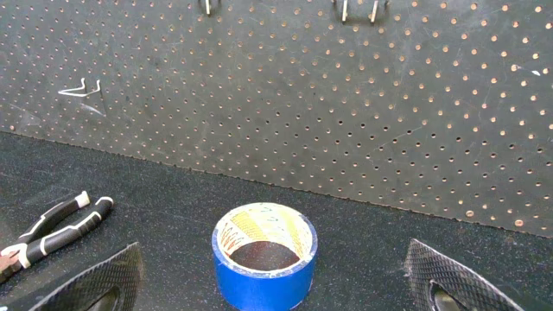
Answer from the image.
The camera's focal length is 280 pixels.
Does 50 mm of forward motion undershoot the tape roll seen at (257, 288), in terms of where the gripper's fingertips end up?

Yes

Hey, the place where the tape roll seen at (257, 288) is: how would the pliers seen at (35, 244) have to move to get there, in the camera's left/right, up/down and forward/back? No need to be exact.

Right by 224 mm, then down by 17 mm, then back by 57 mm

